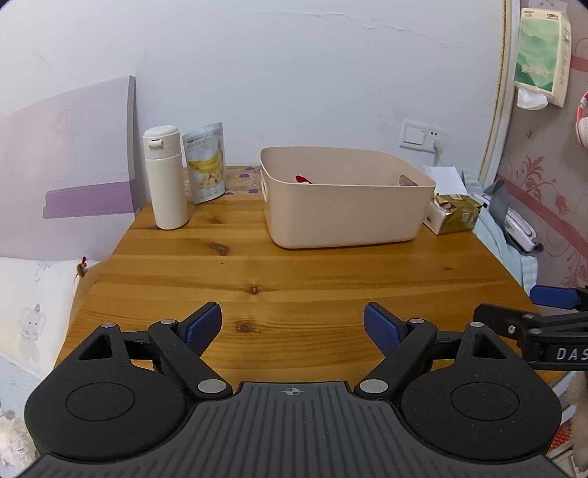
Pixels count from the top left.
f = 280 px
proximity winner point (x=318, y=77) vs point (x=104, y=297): point (x=104, y=297)
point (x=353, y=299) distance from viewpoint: 35 centimeters
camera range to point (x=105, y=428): 4 centimeters
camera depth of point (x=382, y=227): 42 centimeters
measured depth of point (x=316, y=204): 37 centimeters
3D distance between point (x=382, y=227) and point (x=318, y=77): 47 centimeters
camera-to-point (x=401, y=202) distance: 40 centimeters
